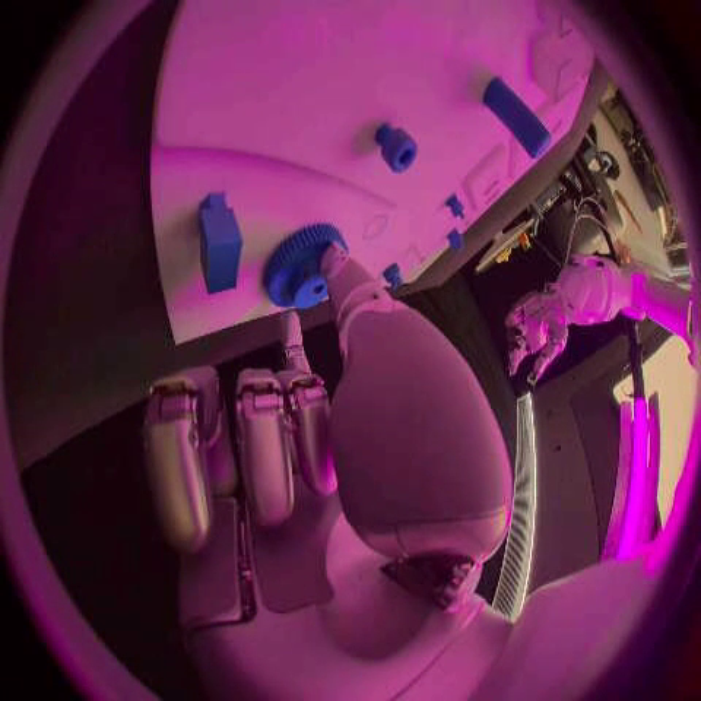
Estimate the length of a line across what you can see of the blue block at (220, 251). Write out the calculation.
True size ≈ 3.3 cm
Edges: (219, 193), (222, 289)
Apparent size = sqrt((222 - 219)^2 + (289 - 193)^2) = 96 px
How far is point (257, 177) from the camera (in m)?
0.067
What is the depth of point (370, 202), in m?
0.121
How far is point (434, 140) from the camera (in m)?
0.090
